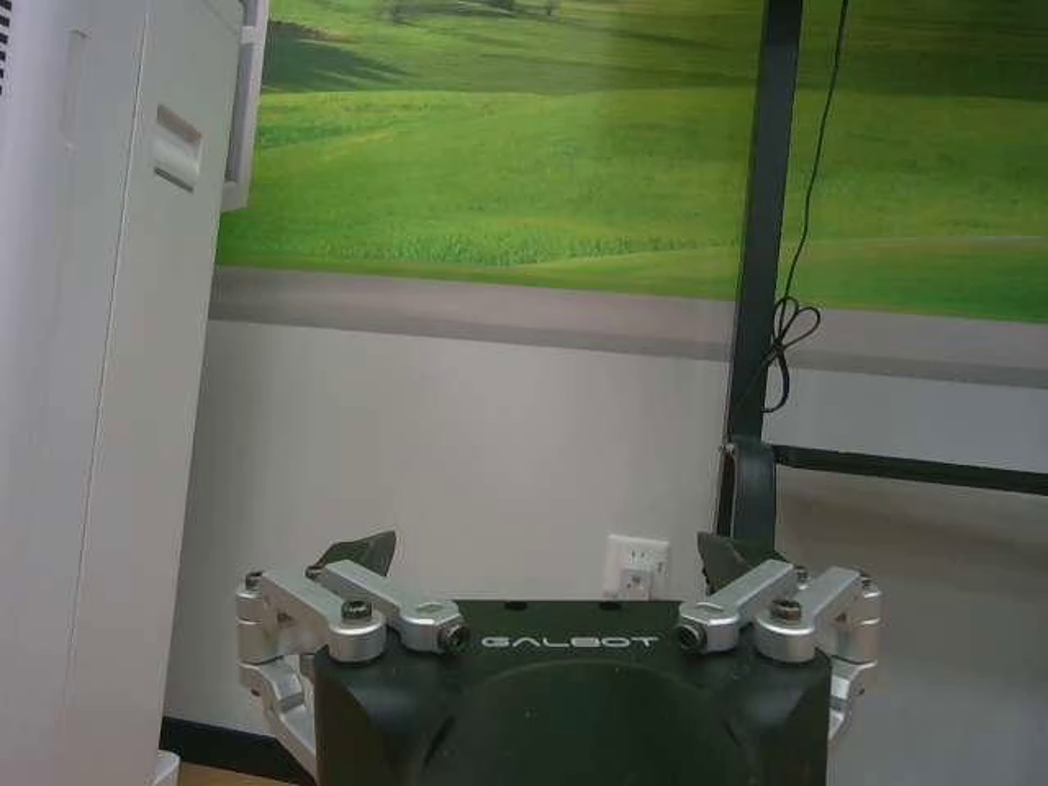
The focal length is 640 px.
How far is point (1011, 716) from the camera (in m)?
0.826
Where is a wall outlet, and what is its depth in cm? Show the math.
Location: (634, 560)
Edge pixels: (606, 565), (667, 570)
Apparent size = sqrt((667 - 606)^2 + (570 - 565)^2) = 61 px
True size: about 8.2 cm
Depth = focal length * true size / apparent size = 640 * 8.2 / 61 = 86.0 cm
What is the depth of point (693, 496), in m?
0.885
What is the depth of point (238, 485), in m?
0.986
